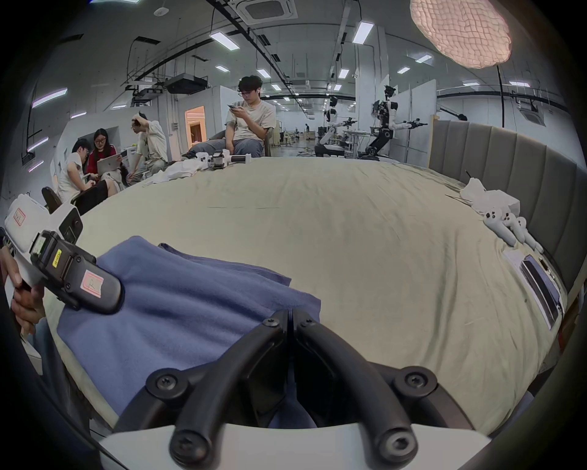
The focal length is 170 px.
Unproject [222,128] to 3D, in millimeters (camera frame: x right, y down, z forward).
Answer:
(-2847, -4224, 5695)

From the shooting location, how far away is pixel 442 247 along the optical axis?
21.1 cm

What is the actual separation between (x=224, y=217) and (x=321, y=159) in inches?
29.37

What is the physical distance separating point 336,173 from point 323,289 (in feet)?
1.667

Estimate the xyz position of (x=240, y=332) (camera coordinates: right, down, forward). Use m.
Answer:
(-0.040, 0.073, 0.114)

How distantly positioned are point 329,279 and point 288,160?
814 millimetres

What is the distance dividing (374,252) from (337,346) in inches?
6.77

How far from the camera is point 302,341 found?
74 millimetres

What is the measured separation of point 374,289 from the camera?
159 millimetres

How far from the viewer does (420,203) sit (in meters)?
0.360

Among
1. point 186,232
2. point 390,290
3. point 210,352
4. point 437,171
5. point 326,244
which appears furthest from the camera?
point 437,171

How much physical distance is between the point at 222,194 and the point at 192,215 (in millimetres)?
119

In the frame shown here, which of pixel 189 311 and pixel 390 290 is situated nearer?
pixel 189 311

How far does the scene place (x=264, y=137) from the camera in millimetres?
1401

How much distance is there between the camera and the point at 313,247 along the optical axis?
0.221m

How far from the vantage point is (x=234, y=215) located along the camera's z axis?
302mm

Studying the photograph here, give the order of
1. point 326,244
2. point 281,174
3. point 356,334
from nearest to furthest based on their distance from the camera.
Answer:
point 356,334
point 326,244
point 281,174

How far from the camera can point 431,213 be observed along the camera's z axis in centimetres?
31.5

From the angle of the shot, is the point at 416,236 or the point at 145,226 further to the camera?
the point at 145,226

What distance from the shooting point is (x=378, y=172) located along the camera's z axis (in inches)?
24.48

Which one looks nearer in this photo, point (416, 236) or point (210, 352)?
point (210, 352)

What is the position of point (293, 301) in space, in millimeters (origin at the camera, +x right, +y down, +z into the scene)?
(0, 52, 130)

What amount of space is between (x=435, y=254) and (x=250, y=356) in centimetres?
26.3
